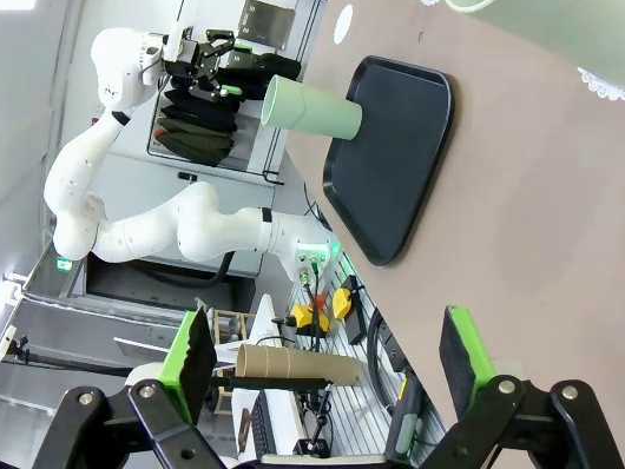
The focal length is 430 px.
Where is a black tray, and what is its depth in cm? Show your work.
Pixel: (377, 173)
Opposite edges: (357, 241), (414, 66)
Span in pixels = sqrt((414 - 357)^2 + (241 - 66)^2) = 184 px
Physical span ≈ 26.5 cm
Distance = focal length * physical span / span in pixels = 430 * 26.5 / 184 = 61.9 cm
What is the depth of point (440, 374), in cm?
40.7
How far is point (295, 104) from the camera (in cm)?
66.3
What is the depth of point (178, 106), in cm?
390.9
